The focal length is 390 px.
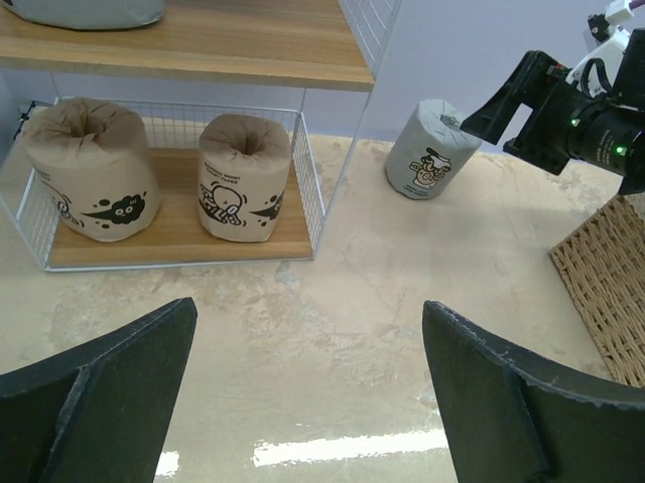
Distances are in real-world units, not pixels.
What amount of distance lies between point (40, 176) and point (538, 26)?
66.4 cm

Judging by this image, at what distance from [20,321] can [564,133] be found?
57.2cm

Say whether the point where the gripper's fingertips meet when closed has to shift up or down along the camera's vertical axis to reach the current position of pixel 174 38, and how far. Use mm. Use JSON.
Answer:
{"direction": "up", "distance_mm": 175}

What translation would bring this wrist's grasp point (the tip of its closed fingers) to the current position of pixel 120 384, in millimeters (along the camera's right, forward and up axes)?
(-42, -55, -9)

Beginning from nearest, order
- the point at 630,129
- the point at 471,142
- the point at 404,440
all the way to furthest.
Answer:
the point at 630,129, the point at 404,440, the point at 471,142

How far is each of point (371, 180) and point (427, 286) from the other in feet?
0.64

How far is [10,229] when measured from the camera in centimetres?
43.4

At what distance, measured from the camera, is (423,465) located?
15.16 inches

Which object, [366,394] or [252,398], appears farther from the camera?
[366,394]

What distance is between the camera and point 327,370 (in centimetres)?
42.0

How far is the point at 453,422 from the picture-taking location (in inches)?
4.43

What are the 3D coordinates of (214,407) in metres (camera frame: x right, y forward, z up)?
(-0.110, 0.374, -0.156)

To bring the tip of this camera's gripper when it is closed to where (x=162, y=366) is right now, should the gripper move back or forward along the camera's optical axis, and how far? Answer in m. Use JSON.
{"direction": "back", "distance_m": 0.030}

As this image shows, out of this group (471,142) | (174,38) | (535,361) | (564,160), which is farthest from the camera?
(471,142)

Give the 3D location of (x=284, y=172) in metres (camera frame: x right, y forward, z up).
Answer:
(-0.047, 0.420, 0.077)

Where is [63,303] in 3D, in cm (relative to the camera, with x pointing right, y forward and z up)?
(-27.2, 39.9, -6.0)

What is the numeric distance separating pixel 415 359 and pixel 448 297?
0.11m

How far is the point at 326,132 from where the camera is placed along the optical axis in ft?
2.17

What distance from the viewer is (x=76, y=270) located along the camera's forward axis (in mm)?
420

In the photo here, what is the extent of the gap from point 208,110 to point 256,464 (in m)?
0.49

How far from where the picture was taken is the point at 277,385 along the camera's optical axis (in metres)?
0.40

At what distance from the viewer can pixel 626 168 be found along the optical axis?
0.34 metres

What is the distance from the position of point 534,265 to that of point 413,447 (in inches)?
13.48

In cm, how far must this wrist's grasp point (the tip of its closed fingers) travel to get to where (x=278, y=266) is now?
34.0

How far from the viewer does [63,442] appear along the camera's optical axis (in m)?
0.07

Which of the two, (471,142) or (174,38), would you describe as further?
(471,142)

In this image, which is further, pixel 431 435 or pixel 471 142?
pixel 471 142
